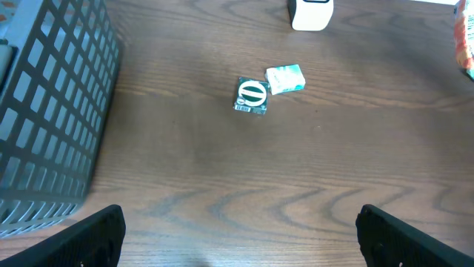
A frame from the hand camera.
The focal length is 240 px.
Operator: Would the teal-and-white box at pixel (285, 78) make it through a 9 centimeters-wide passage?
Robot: yes
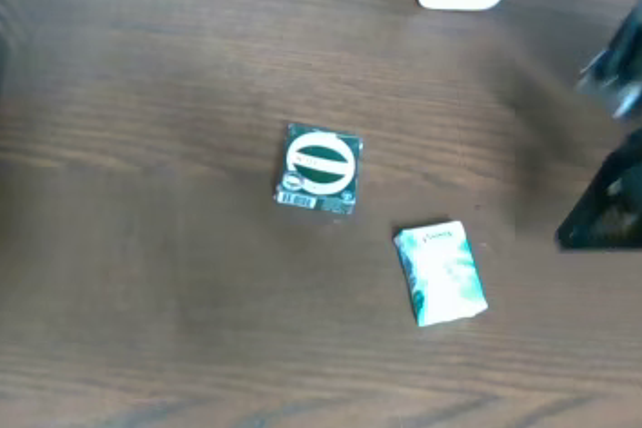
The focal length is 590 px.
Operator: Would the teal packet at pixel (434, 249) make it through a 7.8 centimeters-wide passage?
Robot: yes
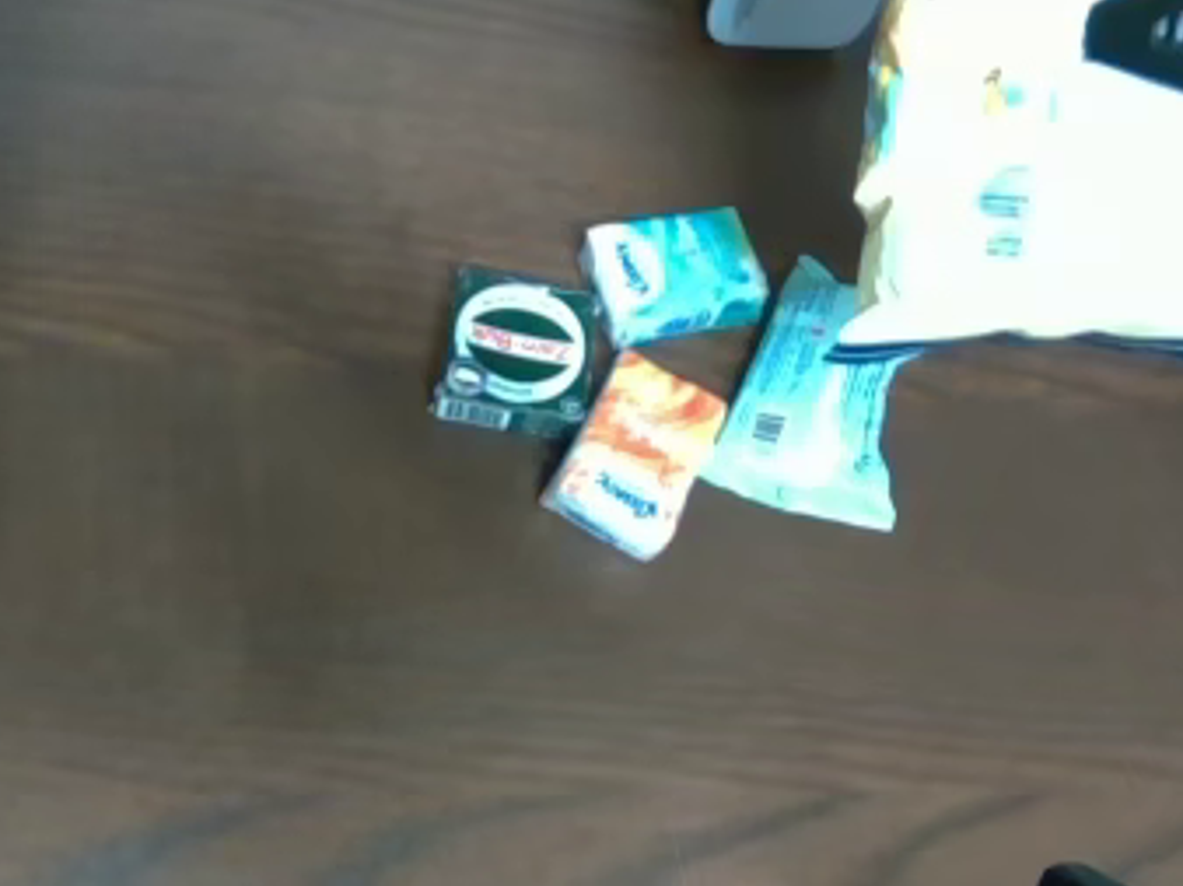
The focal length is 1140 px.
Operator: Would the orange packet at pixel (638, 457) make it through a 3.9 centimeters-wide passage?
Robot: no
